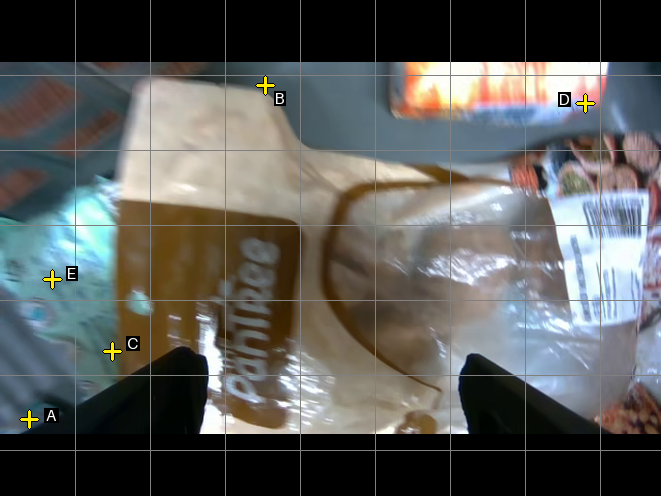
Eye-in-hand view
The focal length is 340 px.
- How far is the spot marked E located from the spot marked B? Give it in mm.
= 110
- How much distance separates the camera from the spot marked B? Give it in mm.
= 138
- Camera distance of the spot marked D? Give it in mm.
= 128
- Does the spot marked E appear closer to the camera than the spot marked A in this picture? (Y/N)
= Y.
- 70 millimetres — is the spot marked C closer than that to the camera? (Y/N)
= N.
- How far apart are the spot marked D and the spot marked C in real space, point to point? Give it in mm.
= 204
